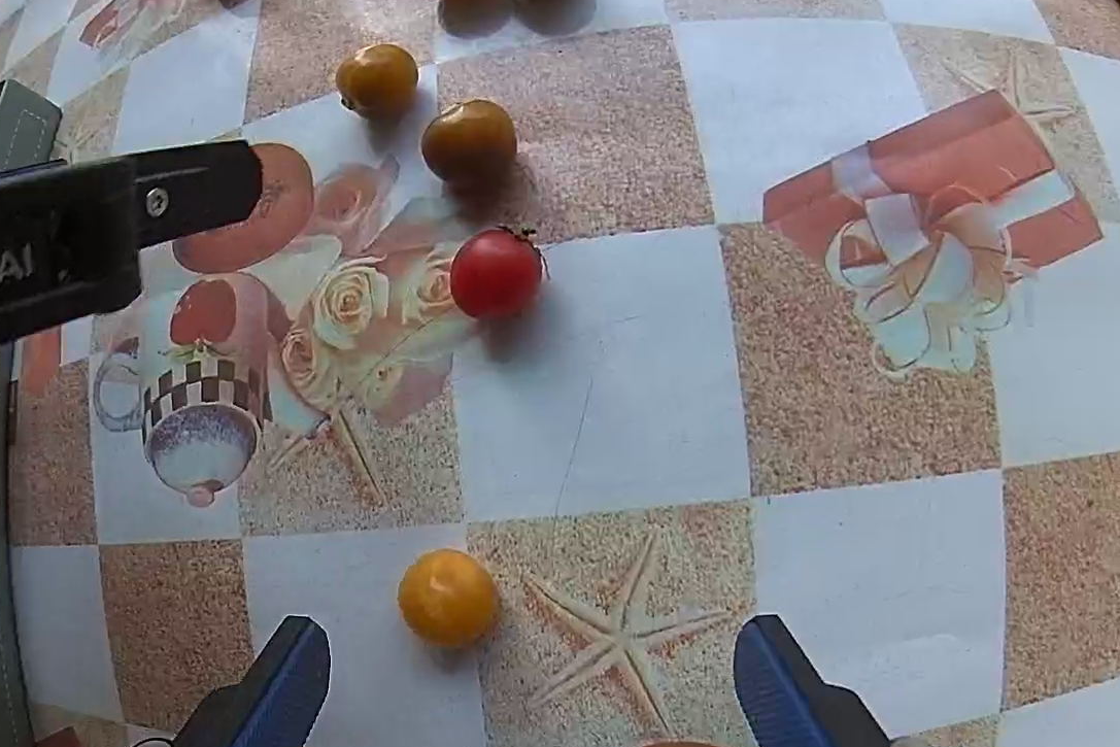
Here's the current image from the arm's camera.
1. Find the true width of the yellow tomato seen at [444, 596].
About 0.021m, judging by the image.
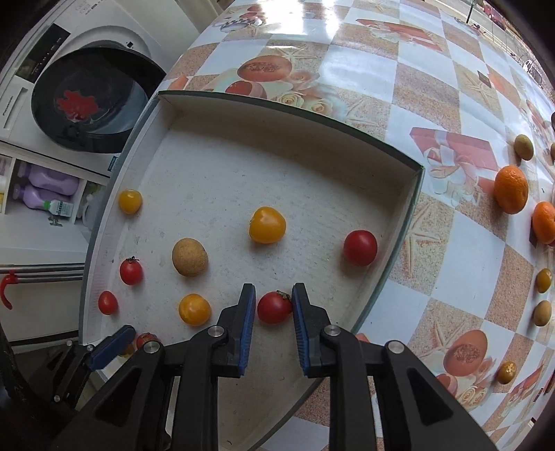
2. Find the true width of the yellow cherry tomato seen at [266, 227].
About 0.020m, judging by the image.
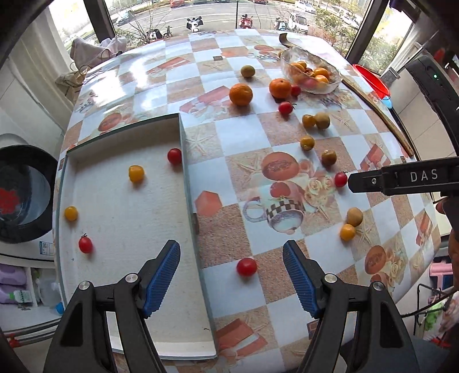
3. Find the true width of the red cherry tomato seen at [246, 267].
About 0.021m, judging by the image.
